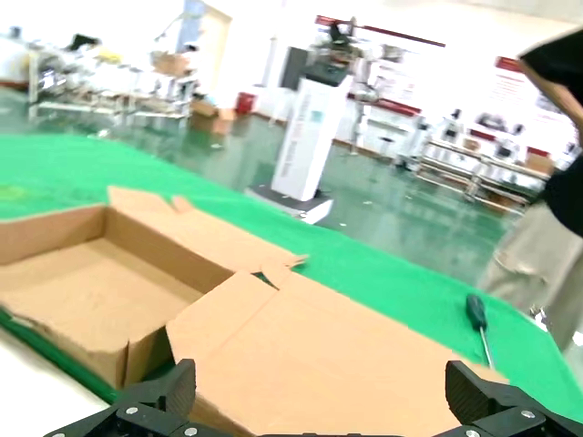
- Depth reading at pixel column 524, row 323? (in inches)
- Looks like 26.0 in.
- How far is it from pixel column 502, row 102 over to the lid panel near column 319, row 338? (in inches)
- It's about 262.3 in.
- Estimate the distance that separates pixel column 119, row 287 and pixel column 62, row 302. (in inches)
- Close to 2.6 in.
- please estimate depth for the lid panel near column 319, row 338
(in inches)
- 15.0 in or so.
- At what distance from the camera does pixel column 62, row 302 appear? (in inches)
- Close to 15.3 in.
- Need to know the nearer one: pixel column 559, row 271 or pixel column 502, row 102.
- pixel column 559, row 271
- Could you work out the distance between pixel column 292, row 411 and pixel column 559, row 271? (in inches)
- That's roughly 40.7 in.
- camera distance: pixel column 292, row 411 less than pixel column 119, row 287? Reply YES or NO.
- YES
